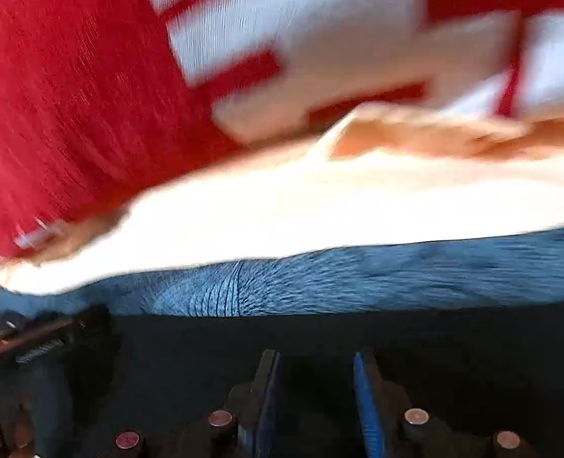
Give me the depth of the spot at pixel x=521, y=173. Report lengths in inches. It's about 6.1 in away.
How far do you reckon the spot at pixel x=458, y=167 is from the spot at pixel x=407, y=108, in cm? The distance is about 4.9 cm.
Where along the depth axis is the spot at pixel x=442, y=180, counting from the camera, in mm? Roughly 175 mm.
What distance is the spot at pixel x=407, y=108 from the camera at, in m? That's 0.167 m.
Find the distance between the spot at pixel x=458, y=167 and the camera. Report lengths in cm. The depth is 17.3 cm.
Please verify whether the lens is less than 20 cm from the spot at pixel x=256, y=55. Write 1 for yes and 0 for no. 1
